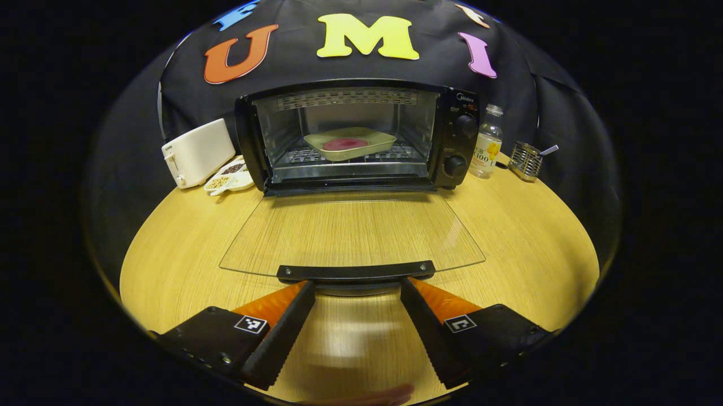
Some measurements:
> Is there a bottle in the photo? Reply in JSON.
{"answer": "yes"}
> For this photo, is the point at (366, 123) or the point at (506, 197) closer to the camera?
the point at (506, 197)
> Depth of the oven at (361, 135) from the viewer?
approximately 345 millimeters
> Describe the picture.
A gripper faces a black toaster oven with a tray in it on a wooden table, with a white appliance, a bottle and a metal holder nearby and colourful letters on the dark cloth behind.
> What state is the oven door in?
The oven door is open.
